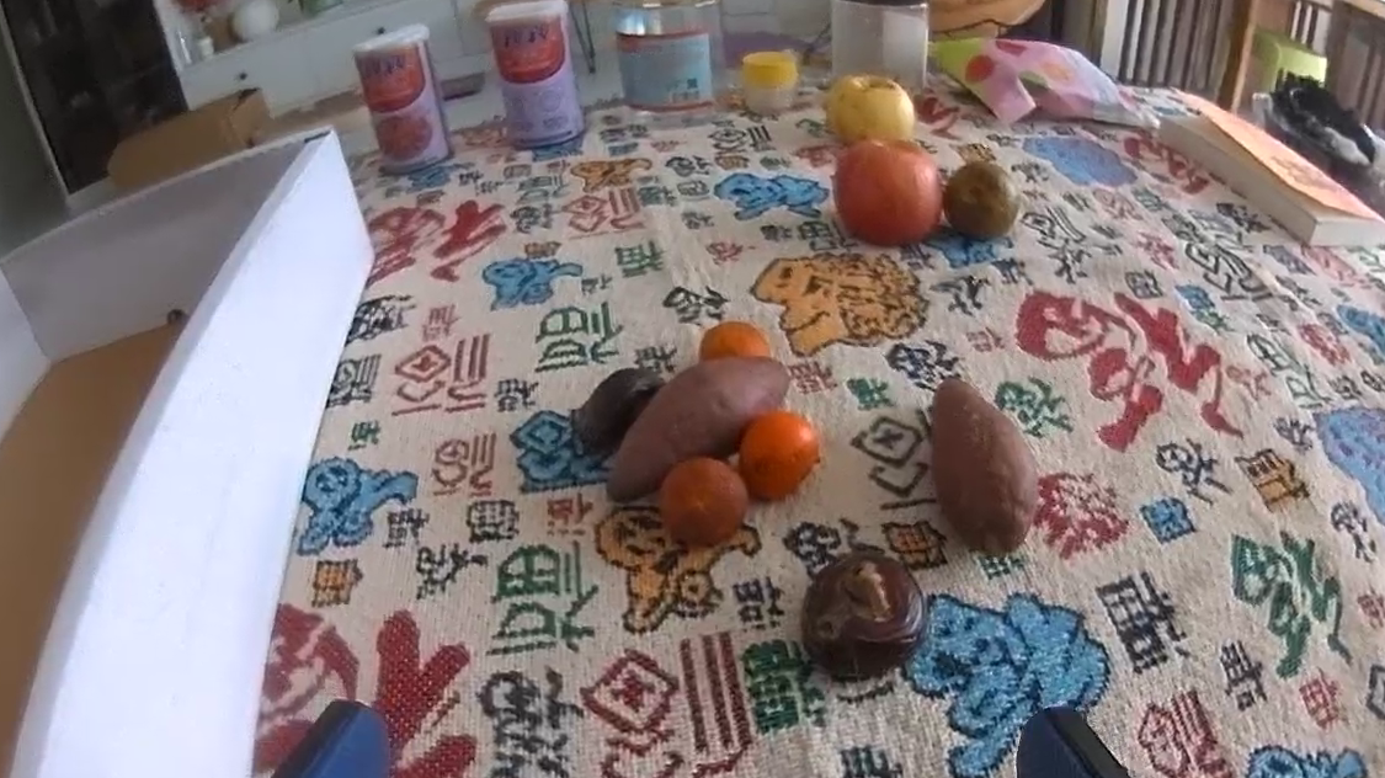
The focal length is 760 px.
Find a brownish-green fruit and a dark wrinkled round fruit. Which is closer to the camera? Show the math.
Brownish-green fruit: pixel (978, 202), depth: about 40.2 cm
Dark wrinkled round fruit: pixel (862, 608), depth: about 23.5 cm
Compare the depths: 23.5 < 40.2
Closer to the camera: dark wrinkled round fruit
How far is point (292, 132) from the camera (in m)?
2.203
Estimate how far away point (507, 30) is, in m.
0.495
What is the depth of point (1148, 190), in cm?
47.4
